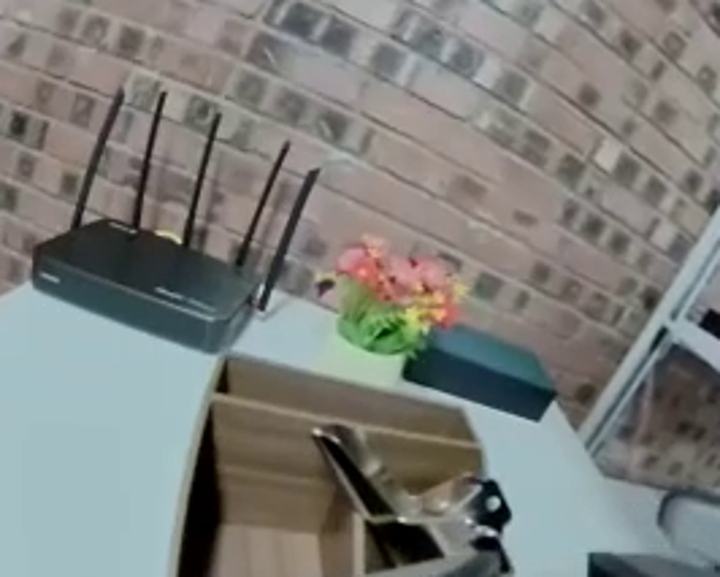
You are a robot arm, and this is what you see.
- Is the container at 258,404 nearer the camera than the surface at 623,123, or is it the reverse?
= container at 258,404
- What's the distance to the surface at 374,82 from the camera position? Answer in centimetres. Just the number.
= 60.2
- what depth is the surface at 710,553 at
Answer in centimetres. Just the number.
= 10.9
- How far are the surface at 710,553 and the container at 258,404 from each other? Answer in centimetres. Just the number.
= 25.3
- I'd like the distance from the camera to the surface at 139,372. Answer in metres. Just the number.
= 0.398
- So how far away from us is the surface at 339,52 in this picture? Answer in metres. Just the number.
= 0.594
